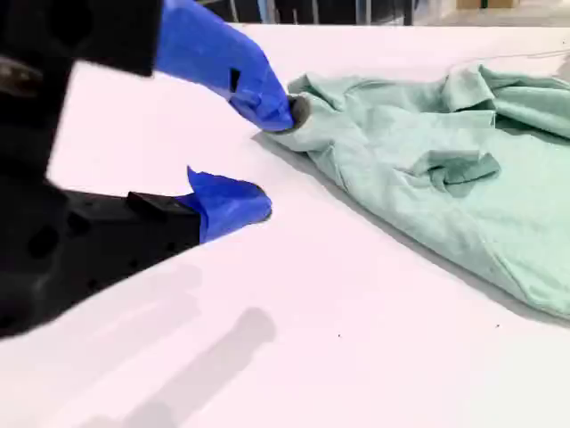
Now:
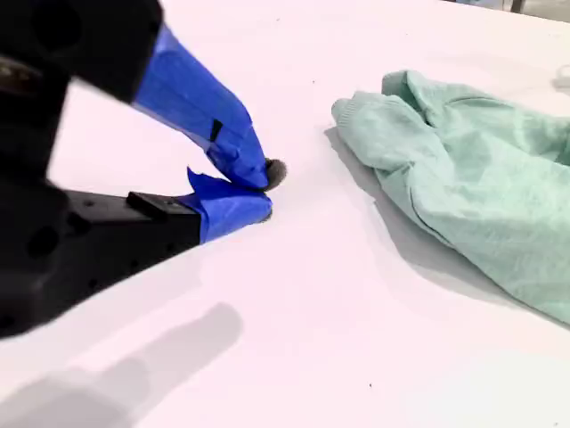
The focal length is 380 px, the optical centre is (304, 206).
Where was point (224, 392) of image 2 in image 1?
[207, 385]
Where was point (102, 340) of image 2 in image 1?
[72, 369]
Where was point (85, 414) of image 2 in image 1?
out of view
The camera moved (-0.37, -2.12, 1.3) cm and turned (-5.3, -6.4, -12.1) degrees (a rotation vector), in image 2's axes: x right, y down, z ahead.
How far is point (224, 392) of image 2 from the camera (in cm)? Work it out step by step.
Same point in image 1: (207, 385)
Lens distortion: too large to triangulate
Estimated depth ~ 13.6 cm
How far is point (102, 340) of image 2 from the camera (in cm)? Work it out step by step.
Same point in image 1: (72, 369)
Lens distortion: too large to triangulate
Estimated depth ~ 15.2 cm
